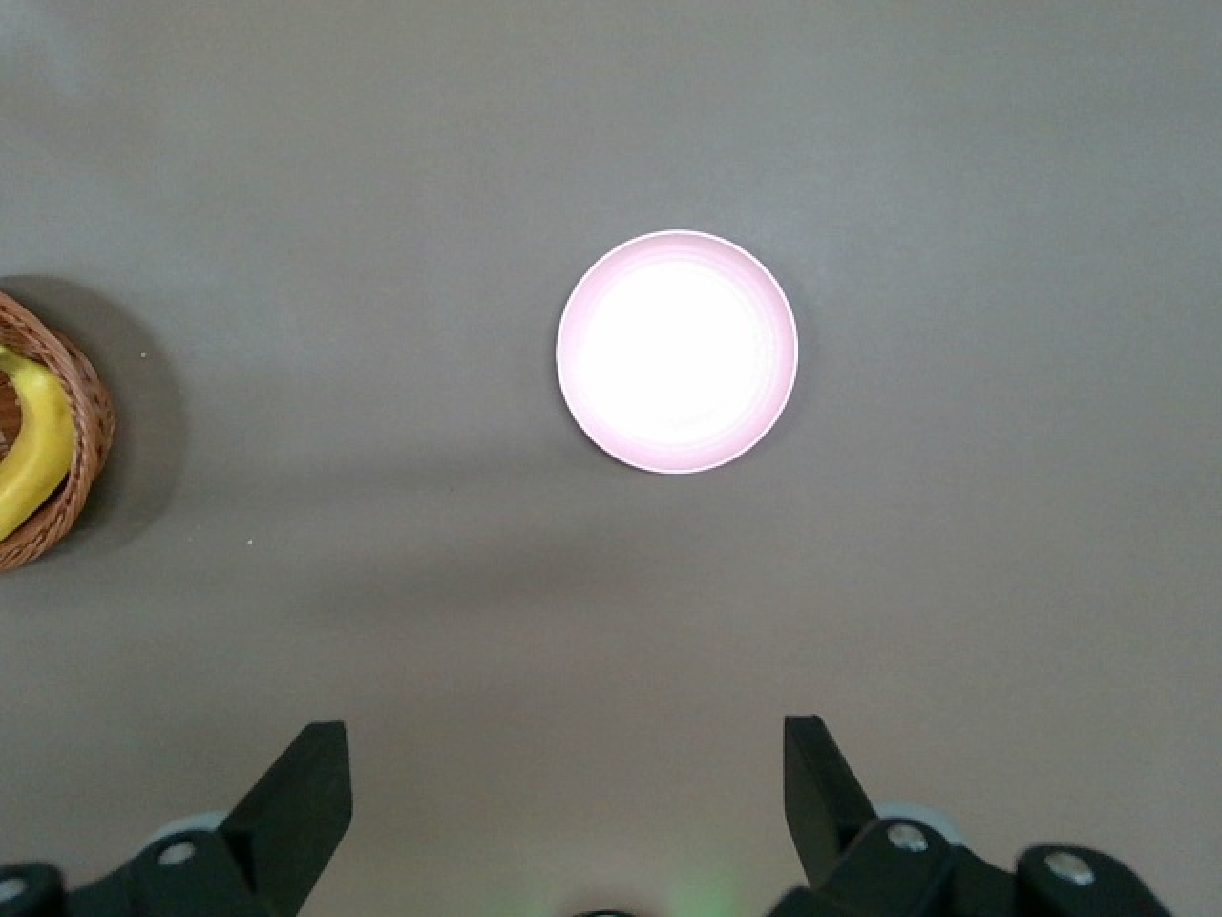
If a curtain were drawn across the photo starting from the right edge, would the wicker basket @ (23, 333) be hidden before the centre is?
no
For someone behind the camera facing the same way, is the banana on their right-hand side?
no
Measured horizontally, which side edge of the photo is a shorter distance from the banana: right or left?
left
